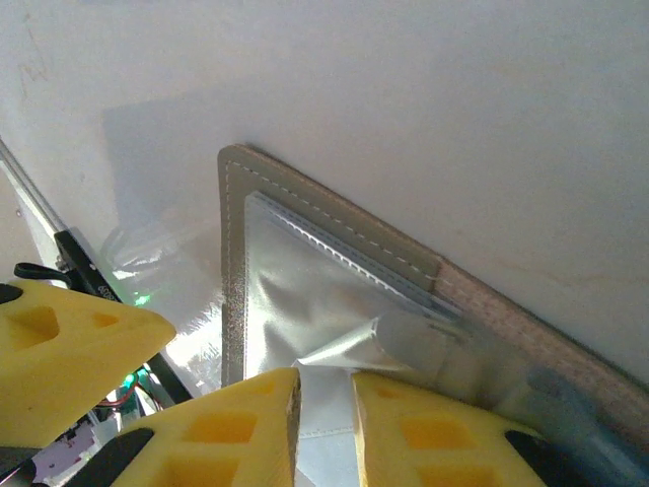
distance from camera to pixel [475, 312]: 67 mm
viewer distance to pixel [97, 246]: 277 mm
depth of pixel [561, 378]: 60 mm
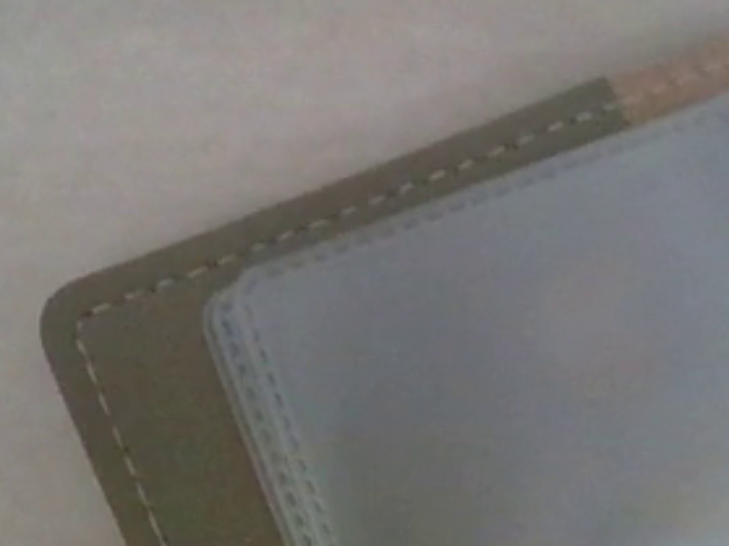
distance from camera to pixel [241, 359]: 98 mm
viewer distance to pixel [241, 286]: 98 mm
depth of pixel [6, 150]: 99 mm
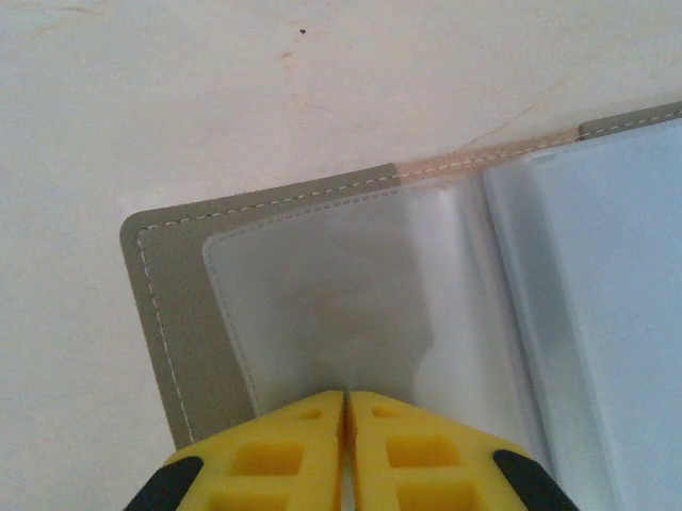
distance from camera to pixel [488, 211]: 94 mm
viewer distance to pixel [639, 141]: 91 mm
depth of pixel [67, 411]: 96 mm
